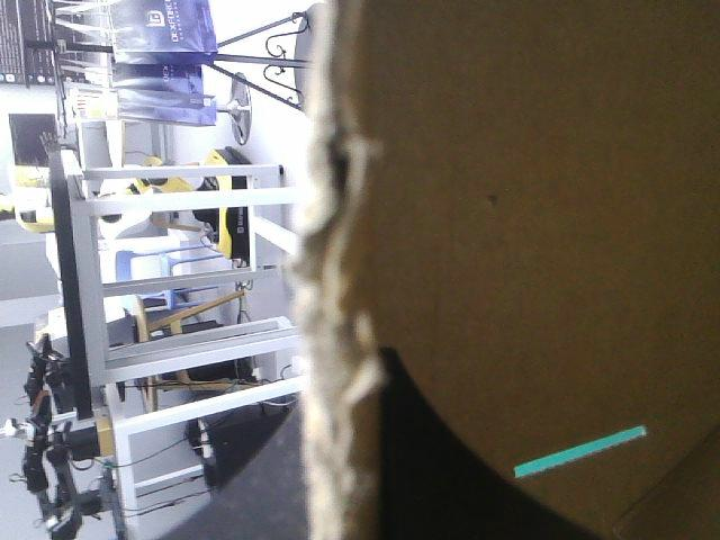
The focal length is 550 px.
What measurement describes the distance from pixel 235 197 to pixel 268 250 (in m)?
1.18

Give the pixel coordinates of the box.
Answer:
(540, 225)

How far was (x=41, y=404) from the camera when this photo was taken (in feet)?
7.35

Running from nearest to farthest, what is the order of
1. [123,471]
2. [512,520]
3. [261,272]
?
[512,520] → [123,471] → [261,272]

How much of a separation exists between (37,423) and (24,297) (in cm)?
173.4

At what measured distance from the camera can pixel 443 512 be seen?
2.46 inches

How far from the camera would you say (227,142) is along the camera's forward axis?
11.670ft

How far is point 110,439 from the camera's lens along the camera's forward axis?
2.09 m

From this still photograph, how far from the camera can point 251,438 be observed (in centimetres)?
226.7

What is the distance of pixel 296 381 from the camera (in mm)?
2186

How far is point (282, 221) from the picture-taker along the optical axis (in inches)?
110.68

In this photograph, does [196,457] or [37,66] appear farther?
[37,66]

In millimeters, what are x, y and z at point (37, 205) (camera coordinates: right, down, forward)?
(-1201, -140, 2122)

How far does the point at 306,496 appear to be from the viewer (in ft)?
0.22

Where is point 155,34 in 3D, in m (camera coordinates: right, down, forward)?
(-0.696, -0.725, 1.952)

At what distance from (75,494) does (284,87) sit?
6.187 feet

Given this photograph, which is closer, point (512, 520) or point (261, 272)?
point (512, 520)

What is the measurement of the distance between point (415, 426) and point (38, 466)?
253.4cm
